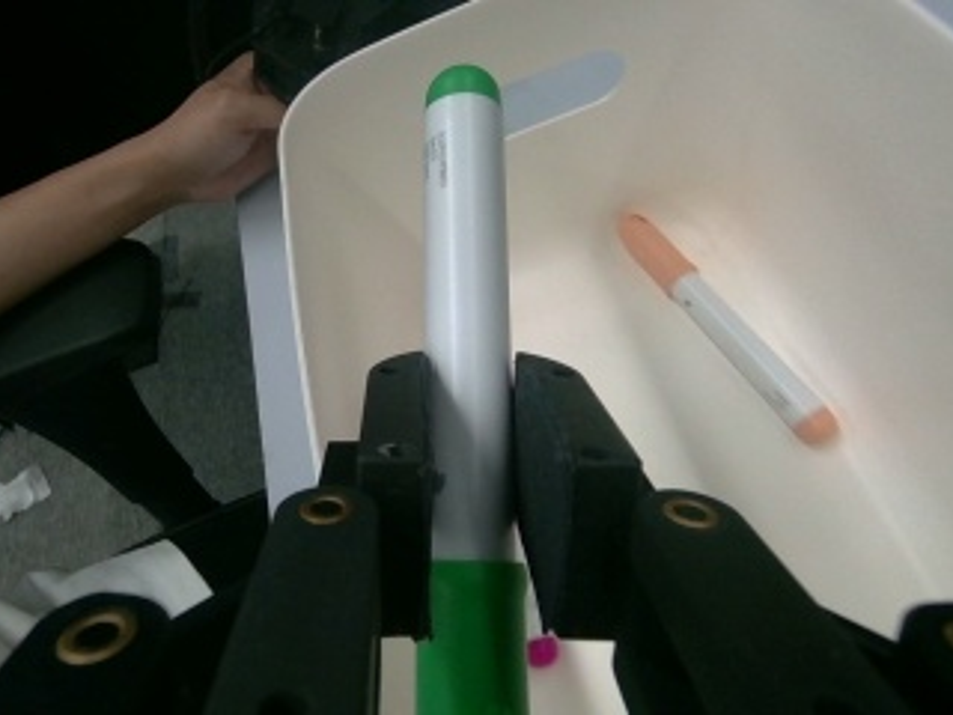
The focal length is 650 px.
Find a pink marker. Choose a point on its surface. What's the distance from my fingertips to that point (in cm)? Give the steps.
Where the fingertips would meet: at (456, 395), depth ≈ 11.2 cm
Pink marker: at (784, 391), depth ≈ 25.9 cm
Forward = object depth − fingertip depth = 25.9 − 11.2 = 14.7 cm
Right of the fingertips ≈ 14.4 cm
Down from the fingertips ≈ 0.7 cm
Distance = √(forward² + right² + down²) = √(14.7² + 14.4² + 0.7²) = 20.6 cm
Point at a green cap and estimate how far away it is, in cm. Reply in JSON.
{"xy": [463, 78], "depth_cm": 13.9}
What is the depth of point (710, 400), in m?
0.278
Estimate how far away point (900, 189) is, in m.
0.197
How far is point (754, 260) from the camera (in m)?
0.291
